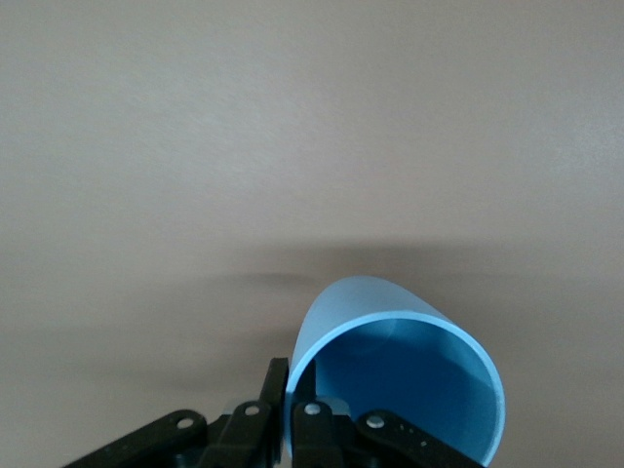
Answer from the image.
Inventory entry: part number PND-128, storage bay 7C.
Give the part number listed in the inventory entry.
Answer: PND-128
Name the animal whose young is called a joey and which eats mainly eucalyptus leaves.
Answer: The koala
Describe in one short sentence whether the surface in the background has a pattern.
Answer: The surface is plain and smooth, with no printed pattern.
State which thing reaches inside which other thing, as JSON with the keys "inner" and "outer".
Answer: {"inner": "black gripper finger", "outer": "blue cup"}
Quick one: depth of the point at [422, 387] in mm?
Answer: 204 millimeters
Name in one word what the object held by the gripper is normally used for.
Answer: Drinking
